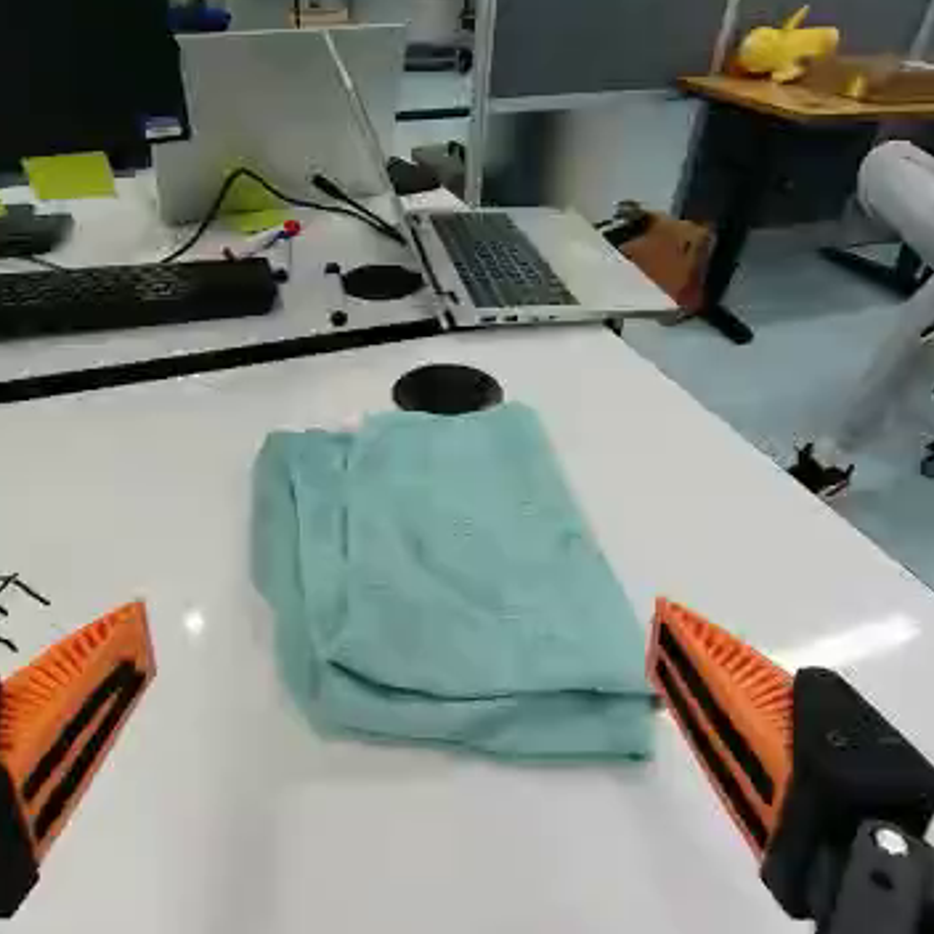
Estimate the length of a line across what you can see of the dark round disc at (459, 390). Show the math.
Actual size ≈ 9.2 cm
Endpoints: (391, 390), (502, 390)
Size in the image = 502 - 391 = 111 px
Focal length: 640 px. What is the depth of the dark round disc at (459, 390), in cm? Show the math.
Distance from the camera = focal length * actual size / size in the image = 640 * 9.2 / 111 = 53.0 cm
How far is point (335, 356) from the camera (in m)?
0.571
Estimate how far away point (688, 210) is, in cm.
243.1
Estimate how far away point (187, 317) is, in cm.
60.8
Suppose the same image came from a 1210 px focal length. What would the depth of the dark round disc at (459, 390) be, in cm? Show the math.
Distance from the camera = focal length * actual size / size in the image = 1210 * 9.2 / 111 = 100.3 cm
